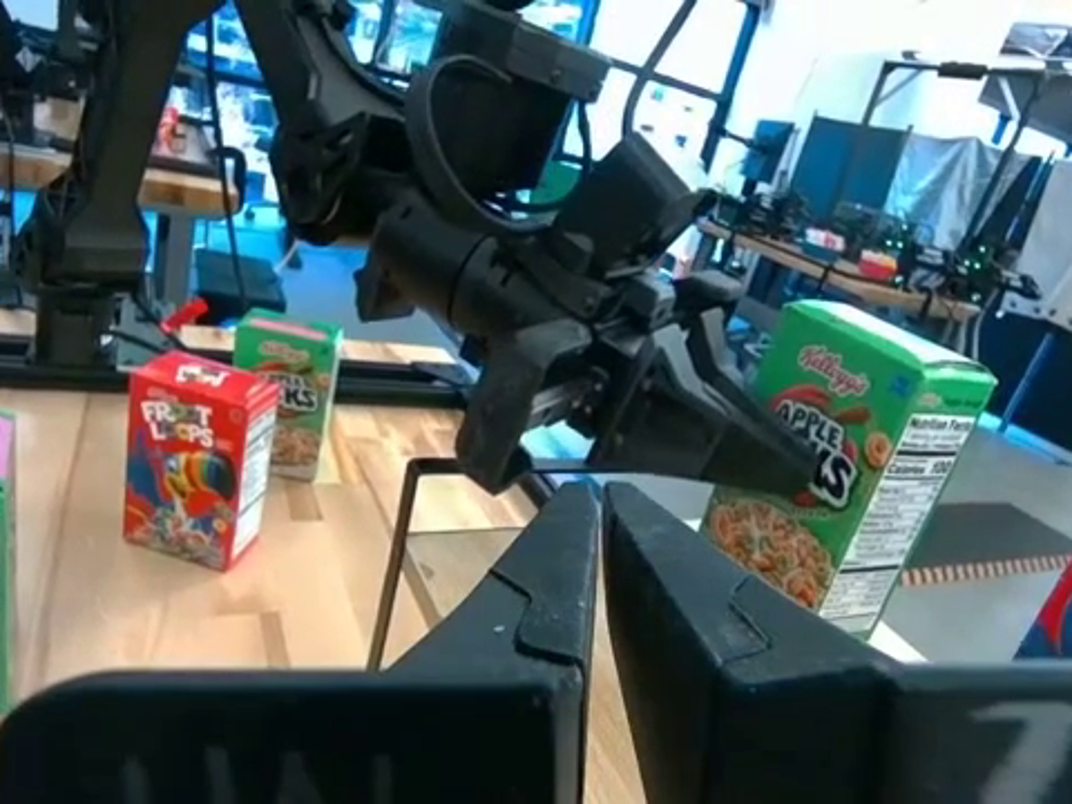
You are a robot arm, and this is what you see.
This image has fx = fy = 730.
The red box seen at 202,403 is approximately 8.1 cm in width.
Between the green box seen at 883,398 and the red box seen at 202,403, the one more in the foreground is the green box.
Judging from the image, the red box seen at 202,403 is about 12.7 cm long.
